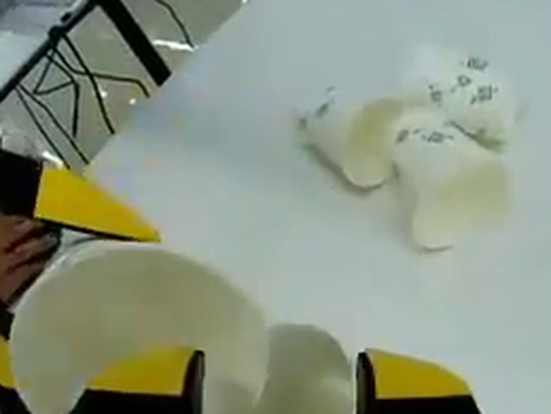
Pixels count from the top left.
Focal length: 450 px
<question>Farther one, the surface at (299, 147) or the surface at (68, 185)?</question>
<answer>That's the surface at (299, 147).</answer>
<question>Could you estimate how far the surface at (147, 9) is from the camera? No need to be exact.</question>
<answer>Roughly 286 centimetres.</answer>
<question>What's the 3D distance the surface at (363, 141) to the surface at (289, 313)? No need to be exact.</question>
<answer>About 14 centimetres apart.</answer>
<question>I'd like the distance from the camera to the surface at (26, 58). No need to be exact.</question>
<answer>Approximately 47 centimetres.</answer>
<question>Along the viewing direction, how far away is the surface at (130, 300)? No need to be exact.</question>
<answer>The camera is 13 centimetres from the surface at (130, 300).</answer>
<question>Length of the straight line joining the surface at (147, 9) and the surface at (68, 185)? No need to be exact.</question>
<answer>Approximately 315 centimetres.</answer>
